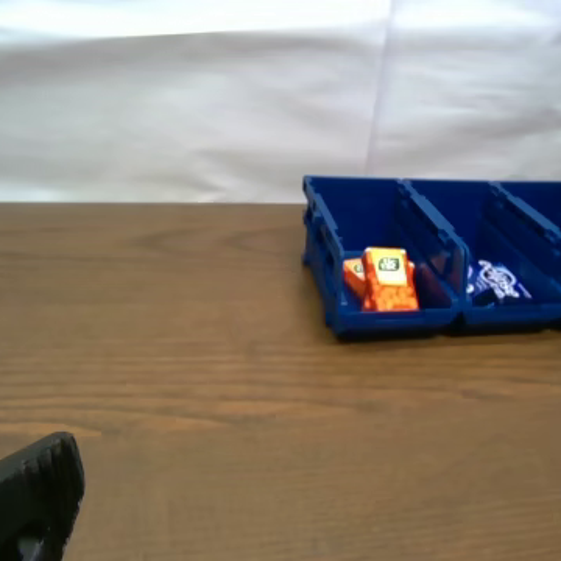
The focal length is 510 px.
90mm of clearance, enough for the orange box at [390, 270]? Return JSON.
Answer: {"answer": true}
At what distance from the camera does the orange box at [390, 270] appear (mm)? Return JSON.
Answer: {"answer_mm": 413}
